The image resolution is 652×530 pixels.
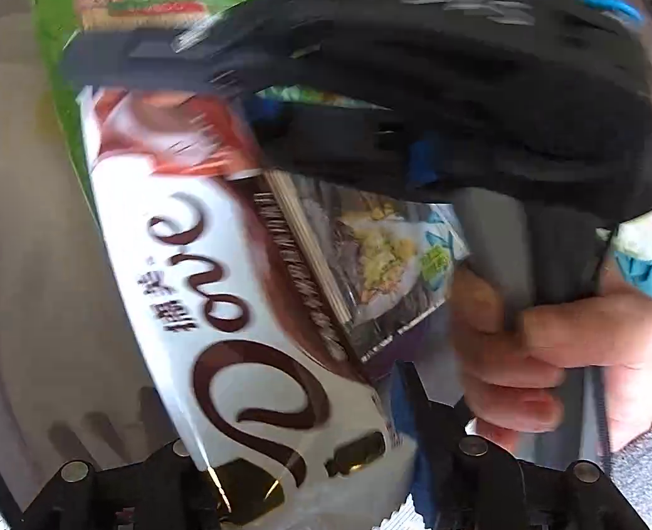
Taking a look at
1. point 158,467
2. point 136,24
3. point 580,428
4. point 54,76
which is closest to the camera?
point 158,467

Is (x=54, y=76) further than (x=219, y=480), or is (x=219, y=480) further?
(x=54, y=76)

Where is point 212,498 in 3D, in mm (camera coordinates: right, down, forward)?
(-23, 47, 66)

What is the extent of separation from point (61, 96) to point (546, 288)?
8.86 inches

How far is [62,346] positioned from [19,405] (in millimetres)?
32

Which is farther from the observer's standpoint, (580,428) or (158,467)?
(580,428)

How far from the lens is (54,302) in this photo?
0.423ft

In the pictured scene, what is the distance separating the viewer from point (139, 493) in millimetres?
63

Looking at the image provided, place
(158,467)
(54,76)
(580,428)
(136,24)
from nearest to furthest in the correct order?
(158,467) → (580,428) → (54,76) → (136,24)

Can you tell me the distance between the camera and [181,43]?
0.091 meters

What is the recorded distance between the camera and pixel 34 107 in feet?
0.461

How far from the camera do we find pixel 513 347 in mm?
111

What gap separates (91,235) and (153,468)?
4.59 inches

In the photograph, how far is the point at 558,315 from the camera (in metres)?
0.105

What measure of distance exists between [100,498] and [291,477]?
1.67 inches

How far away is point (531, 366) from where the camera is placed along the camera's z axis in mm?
109

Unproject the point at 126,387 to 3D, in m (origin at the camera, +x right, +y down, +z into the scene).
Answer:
(-0.084, 0.051, 0.141)

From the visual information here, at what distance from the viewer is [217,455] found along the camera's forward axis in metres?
0.074

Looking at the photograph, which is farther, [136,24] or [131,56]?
[136,24]

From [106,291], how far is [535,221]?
0.164 m

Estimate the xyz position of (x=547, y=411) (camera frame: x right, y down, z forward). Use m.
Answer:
(0.076, 0.050, 0.110)

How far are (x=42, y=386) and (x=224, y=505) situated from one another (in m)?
0.103

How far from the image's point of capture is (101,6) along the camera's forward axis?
159 millimetres
